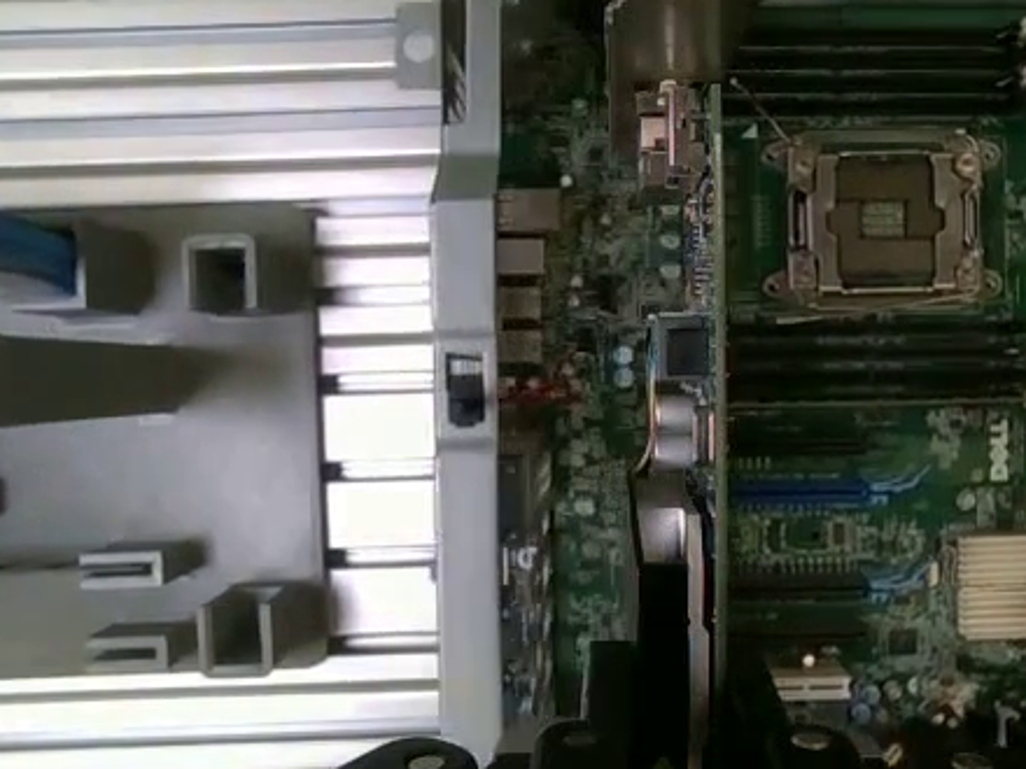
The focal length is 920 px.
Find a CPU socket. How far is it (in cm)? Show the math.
Pixel: (884, 203)
Opposite edges: (788, 217), (979, 221)
Size in the image = √((979 - 788)² + (221 - 217)²) = 191 px
True size ≈ 8.1 cm
Distance from the camera = focal length × true size / size in the image = 920 × 8.1 / 191 = 39.0 cm
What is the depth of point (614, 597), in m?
0.39
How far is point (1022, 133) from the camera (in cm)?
39.3
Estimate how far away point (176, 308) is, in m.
0.41
